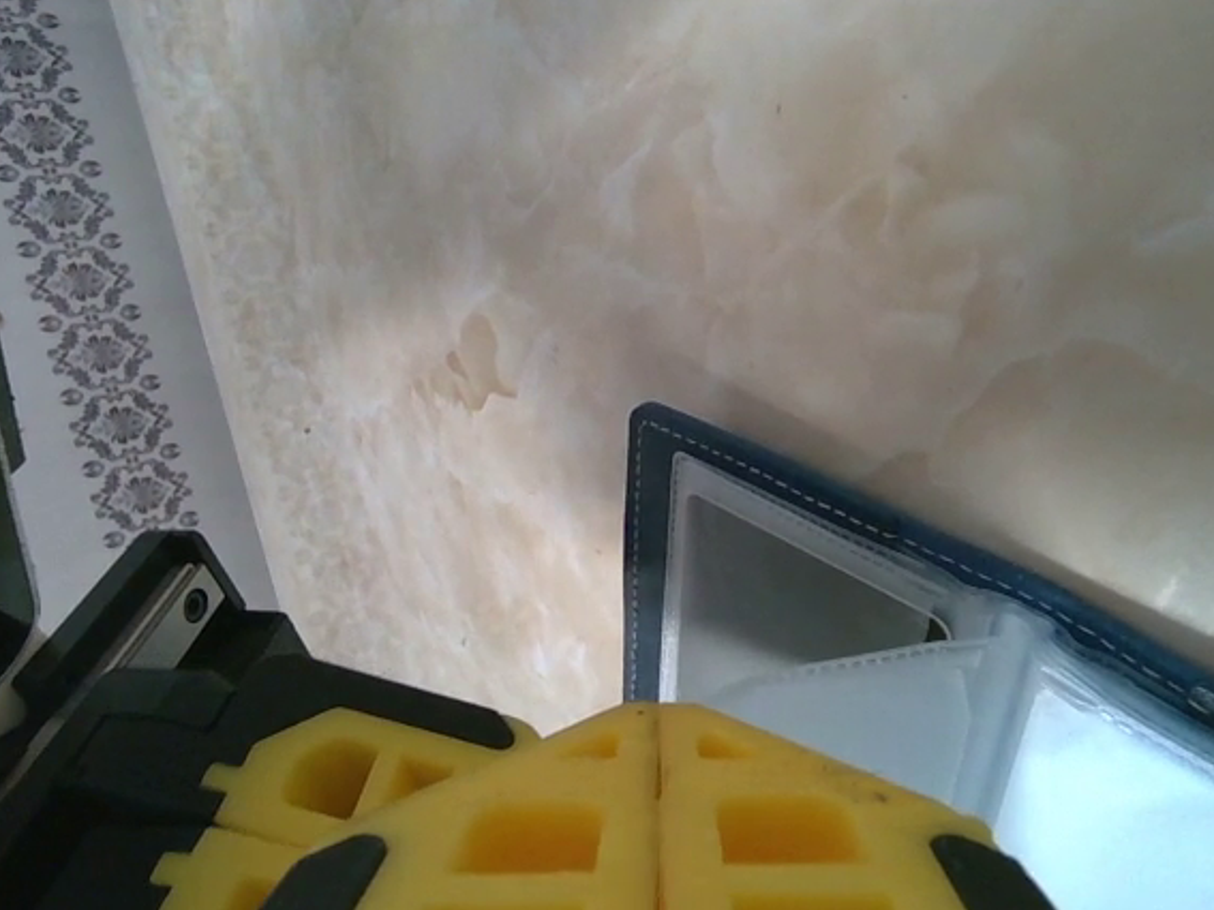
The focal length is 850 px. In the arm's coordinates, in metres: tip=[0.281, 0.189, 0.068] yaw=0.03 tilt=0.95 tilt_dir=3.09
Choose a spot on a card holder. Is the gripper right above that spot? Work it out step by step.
Card holder: pixel (793, 604)
Going straight down, the gripper lands at: (967, 584)
Gap right in the image ≈ -0.036 m
Gap up in the image ≈ -0.023 m
Image right, in the arm's axes = (cos(yaw), sin(yaw)) = (cos(0.03), sin(0.03)) = (1.000, 0.030)
Image up, in the arm's axes = (-sin(yaw), cos(yaw)) = (-0.030, 1.000)
Move = gap right × image right + gap up × image up = -0.036 × (1.000, 0.030) + (-0.023) × (-0.030, 1.000) = (-0.035, -0.024) m
New position = tip + move = (0.281, 0.189) + (-0.035, -0.024) = (0.246, 0.165) m
Length of the move = √((-0.035)² + (-0.024)²) = 0.042 m
Lined up (within 0.02 m)? 0.042 ≥ 0.02, so no
